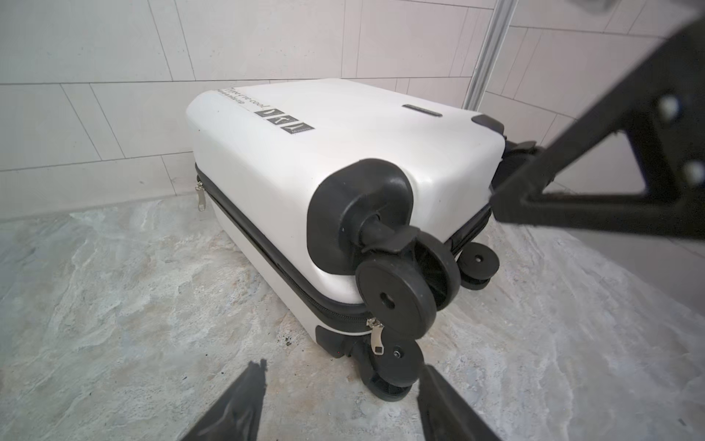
Give me the depth of point (254,140). Use centimeters. -> Approximately 23.1 centimeters.
State how much farther from the camera point (599,25) is than point (347,338). Use centimeters. -> Approximately 20.7 centimeters.
What's the camera's distance to point (372,119) in centimeters? -> Approximately 27.4 centimeters.
i need the depth for point (587,281)
Use centimeters. -> Approximately 41.1 centimeters.
